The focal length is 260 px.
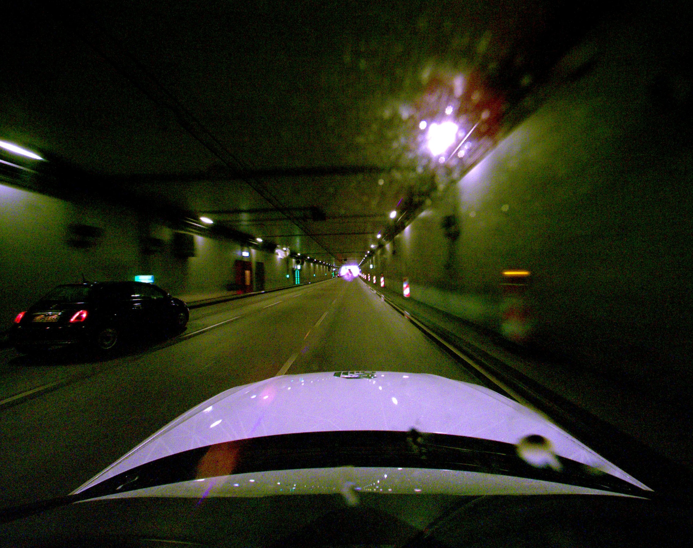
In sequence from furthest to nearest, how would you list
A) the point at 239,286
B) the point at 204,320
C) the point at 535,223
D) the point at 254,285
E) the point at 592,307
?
the point at 254,285, the point at 239,286, the point at 204,320, the point at 535,223, the point at 592,307

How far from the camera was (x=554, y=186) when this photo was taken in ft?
13.5

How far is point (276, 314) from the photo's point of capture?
33.4 feet

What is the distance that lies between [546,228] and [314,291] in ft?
68.5

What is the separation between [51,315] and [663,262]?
28.7 ft

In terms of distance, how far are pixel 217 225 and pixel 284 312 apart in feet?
34.9

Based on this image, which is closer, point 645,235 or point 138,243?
point 645,235

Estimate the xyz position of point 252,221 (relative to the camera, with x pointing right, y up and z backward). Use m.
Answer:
(-6.48, 3.29, -16.94)

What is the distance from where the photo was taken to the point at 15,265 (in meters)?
7.11

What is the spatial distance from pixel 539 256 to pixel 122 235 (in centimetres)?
1386

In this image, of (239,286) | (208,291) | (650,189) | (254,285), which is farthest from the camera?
(254,285)

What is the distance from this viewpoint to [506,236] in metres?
5.45

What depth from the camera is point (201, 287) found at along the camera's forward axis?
15732mm

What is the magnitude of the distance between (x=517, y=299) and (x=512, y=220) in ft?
5.45

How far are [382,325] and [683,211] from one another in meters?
6.17

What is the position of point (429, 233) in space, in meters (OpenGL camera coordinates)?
(3.30, 1.63, -10.88)

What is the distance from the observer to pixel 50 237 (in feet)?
26.1

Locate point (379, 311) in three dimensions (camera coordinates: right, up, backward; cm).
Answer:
(118, -162, -1080)

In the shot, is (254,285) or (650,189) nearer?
(650,189)

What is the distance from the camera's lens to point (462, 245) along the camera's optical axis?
769 centimetres

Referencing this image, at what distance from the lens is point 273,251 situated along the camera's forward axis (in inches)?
1189

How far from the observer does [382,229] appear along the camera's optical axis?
2084 centimetres

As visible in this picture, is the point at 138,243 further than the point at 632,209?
Yes
